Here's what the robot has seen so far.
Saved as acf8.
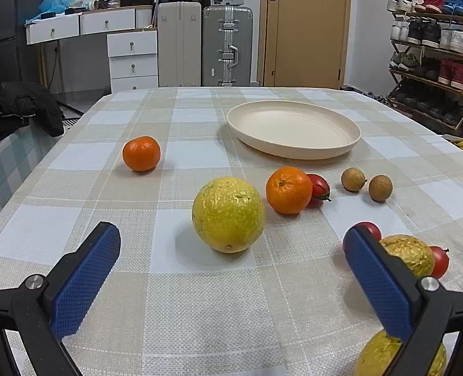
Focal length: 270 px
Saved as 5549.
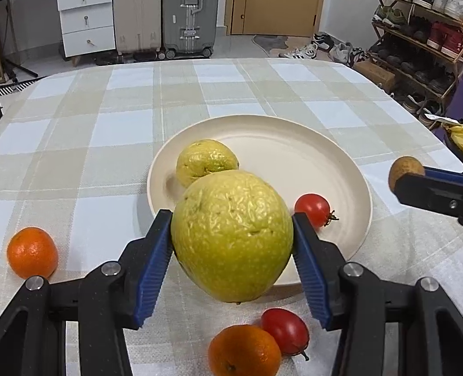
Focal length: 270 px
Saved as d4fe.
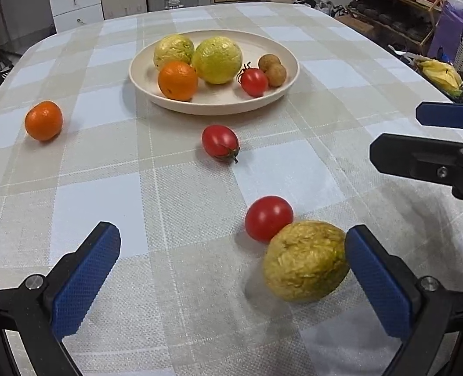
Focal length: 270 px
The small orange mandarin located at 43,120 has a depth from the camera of 23.1 cm.
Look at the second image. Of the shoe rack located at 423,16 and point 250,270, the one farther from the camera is the shoe rack located at 423,16.
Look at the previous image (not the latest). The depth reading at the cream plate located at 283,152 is 31.1 cm.
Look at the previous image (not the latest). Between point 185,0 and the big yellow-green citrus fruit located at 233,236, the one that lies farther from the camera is point 185,0.
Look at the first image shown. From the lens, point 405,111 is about 177.7 cm away.
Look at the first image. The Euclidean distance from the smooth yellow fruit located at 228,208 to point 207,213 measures 1.4 cm.
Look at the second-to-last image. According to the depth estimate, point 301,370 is 15.9 cm from the camera.
